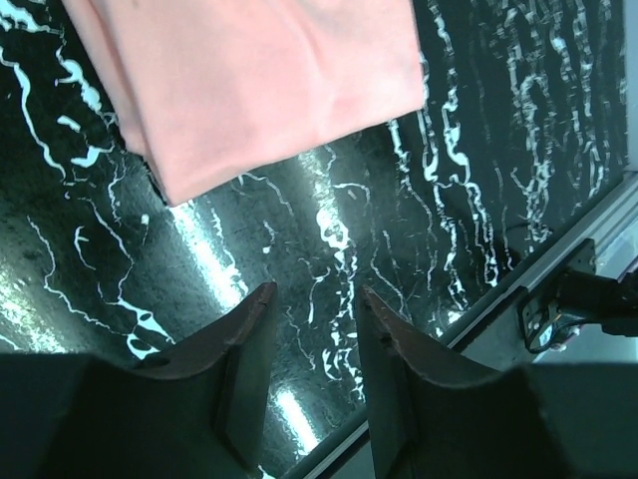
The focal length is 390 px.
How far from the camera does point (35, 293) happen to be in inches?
8.81

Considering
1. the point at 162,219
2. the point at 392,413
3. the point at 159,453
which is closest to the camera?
the point at 159,453

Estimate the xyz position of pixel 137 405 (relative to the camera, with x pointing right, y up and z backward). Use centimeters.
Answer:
(-2.1, -1.9, -4.5)

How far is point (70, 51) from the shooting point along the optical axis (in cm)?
21.5

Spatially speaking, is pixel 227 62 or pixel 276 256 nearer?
pixel 227 62

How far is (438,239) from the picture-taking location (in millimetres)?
407

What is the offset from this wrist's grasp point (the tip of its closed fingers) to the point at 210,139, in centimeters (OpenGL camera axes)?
(-6.6, 8.3, -9.0)

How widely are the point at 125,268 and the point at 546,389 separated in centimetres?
25.9

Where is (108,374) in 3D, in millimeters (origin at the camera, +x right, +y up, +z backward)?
(-21, -13, -39)

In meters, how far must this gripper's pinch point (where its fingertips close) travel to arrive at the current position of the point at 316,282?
0.183

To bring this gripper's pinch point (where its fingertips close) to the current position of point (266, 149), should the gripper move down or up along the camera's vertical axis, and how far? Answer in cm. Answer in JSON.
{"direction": "up", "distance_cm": 8.2}

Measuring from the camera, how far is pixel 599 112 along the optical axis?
0.552 m

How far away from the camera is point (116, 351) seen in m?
0.253

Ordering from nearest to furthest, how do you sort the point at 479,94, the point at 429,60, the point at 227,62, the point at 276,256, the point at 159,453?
the point at 159,453, the point at 227,62, the point at 276,256, the point at 429,60, the point at 479,94

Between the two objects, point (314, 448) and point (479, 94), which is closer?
point (314, 448)

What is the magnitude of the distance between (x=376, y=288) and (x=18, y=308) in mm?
272

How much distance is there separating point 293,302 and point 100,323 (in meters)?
0.141

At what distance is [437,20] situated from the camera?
357 millimetres

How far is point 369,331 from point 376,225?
0.844 feet

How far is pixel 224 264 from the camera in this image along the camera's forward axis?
0.933 ft

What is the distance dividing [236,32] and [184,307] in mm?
183

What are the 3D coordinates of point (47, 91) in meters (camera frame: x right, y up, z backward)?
(-0.151, 0.084, -0.212)

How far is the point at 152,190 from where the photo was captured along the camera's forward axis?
0.249 metres

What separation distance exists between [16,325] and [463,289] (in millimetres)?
405

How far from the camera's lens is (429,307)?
417 mm

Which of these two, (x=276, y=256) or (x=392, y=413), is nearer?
(x=392, y=413)

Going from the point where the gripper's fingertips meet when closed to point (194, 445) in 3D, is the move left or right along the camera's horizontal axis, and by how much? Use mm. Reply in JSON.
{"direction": "left", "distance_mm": 18}
